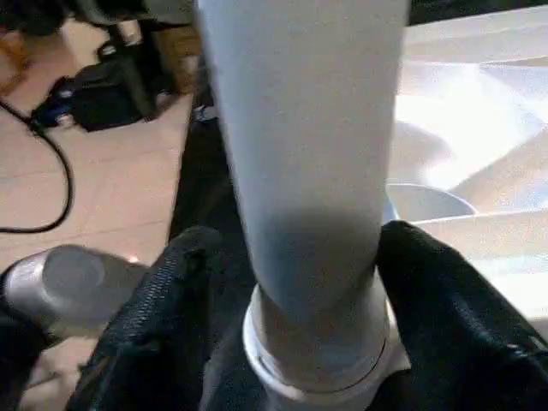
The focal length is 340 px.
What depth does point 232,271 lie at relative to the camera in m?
0.214

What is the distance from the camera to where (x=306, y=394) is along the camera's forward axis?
93mm

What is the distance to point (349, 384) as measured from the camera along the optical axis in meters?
0.092

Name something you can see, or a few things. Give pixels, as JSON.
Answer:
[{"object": "cable", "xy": [69, 181]}, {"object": "dark bag", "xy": [111, 95]}]

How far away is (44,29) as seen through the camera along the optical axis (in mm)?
289

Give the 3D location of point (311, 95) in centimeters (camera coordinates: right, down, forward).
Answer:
(0.5, -1.7, 5.1)

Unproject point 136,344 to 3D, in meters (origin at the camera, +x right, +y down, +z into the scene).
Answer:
(-0.022, 0.022, 0.052)

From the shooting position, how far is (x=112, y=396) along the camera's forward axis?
48 millimetres

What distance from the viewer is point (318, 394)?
0.092 metres

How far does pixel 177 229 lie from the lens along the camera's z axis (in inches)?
9.78

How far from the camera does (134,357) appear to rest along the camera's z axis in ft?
0.167
